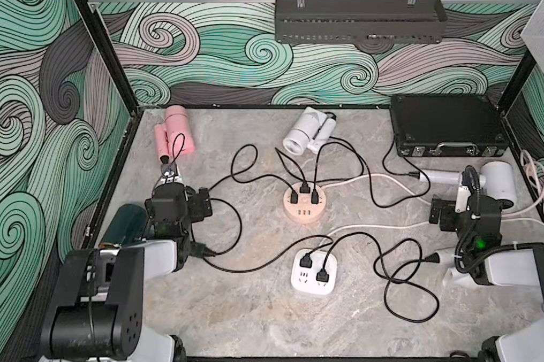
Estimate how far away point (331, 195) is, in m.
1.024
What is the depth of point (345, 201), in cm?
101.6
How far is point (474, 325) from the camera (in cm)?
82.3
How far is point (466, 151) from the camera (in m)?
1.074
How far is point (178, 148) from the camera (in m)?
1.097
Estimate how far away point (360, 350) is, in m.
0.791
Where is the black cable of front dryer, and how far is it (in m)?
(436, 257), 0.891 m
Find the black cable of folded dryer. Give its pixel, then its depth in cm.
(304, 187), 99.0 cm
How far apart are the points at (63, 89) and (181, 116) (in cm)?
30.9
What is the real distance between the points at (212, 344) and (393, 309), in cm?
38.8
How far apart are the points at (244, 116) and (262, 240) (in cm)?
42.1
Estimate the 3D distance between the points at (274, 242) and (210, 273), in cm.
16.2
